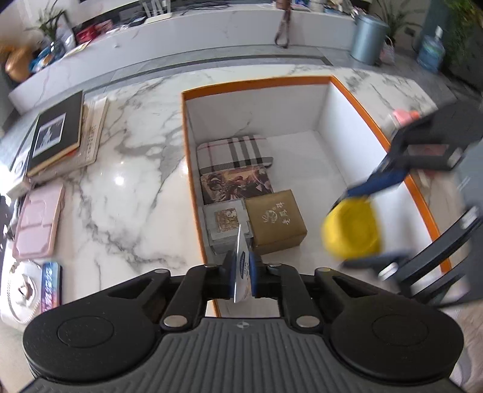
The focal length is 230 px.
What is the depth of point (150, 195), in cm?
30.7
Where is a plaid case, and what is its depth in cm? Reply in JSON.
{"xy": [232, 151], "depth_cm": 30.9}
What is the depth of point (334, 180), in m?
0.31
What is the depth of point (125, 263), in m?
0.26
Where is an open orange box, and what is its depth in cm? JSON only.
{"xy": [342, 90], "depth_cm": 25.1}
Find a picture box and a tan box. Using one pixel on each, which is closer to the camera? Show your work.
Picture box: at (237, 184), depth ~ 28.1 cm
Tan box: at (276, 220), depth ~ 23.6 cm
Depths: 23.6 < 28.1
Closer: tan box
